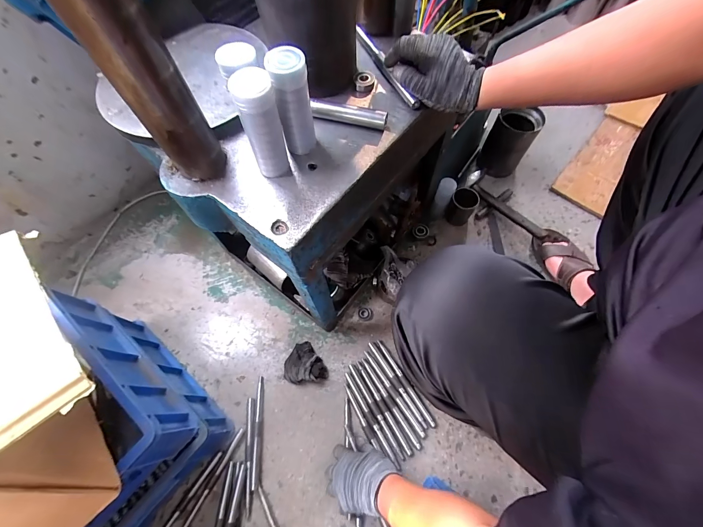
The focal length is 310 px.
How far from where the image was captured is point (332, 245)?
18.13 inches

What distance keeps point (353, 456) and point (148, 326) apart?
1.971ft

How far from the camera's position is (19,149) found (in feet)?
2.298

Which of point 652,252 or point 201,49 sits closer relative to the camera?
point 652,252

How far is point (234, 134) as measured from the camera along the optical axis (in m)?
0.447

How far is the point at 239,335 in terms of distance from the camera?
77.3 cm

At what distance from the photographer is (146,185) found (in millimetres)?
964

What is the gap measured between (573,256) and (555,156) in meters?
0.415

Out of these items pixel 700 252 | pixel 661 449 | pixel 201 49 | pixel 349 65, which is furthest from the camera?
pixel 201 49

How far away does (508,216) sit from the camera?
85.4 centimetres

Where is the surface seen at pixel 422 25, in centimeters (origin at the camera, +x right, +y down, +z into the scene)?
(14.7, -49.3, 63.4)

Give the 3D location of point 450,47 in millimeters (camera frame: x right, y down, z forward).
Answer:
(135, -293, 415)

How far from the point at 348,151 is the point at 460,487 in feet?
2.239

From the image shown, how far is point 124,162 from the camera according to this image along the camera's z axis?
2.902ft

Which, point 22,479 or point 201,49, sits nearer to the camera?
point 22,479

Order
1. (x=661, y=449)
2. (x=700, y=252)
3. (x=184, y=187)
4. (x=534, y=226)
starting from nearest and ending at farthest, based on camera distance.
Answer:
(x=661, y=449), (x=700, y=252), (x=184, y=187), (x=534, y=226)

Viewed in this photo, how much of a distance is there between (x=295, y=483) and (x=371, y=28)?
896 millimetres

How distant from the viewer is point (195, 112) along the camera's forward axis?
1.179 feet

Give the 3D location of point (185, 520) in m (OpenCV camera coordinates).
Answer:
(-0.329, 0.510, 0.607)

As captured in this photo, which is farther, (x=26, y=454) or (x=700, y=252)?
(x=26, y=454)

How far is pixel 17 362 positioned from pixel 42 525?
0.226m

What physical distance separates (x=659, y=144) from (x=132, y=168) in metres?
1.199

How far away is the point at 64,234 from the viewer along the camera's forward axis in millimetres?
877
